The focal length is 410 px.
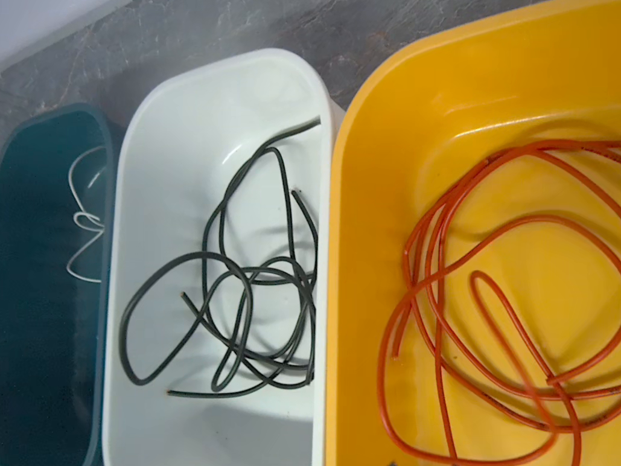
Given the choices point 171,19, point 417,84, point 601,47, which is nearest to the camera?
point 601,47

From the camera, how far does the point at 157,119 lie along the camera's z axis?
0.293m

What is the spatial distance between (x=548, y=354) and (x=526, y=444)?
1.72 inches

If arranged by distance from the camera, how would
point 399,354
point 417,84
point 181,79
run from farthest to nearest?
point 181,79 > point 399,354 > point 417,84

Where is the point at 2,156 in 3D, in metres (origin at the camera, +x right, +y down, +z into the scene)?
(-0.231, -0.054, 0.404)

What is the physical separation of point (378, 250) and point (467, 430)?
100 mm

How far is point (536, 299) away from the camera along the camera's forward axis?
7.01 inches

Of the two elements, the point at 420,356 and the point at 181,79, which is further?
the point at 181,79

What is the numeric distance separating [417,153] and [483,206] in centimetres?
4.5

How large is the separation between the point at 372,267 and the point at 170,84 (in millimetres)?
163

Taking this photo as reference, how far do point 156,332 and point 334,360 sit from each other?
165 mm

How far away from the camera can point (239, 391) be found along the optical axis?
0.937 ft

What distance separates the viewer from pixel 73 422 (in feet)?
1.319

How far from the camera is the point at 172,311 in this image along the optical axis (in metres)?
0.309

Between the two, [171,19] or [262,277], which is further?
[171,19]

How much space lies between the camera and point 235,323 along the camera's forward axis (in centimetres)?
29.5

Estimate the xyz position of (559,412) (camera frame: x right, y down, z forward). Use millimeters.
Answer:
(117, 80, 166)

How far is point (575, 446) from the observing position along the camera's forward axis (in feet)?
0.514

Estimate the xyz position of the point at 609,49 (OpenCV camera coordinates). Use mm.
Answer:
(115, -68, 137)

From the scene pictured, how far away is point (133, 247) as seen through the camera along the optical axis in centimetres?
29.7

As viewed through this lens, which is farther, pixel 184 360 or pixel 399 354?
pixel 184 360

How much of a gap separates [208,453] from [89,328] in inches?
7.39

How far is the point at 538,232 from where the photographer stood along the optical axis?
181 millimetres
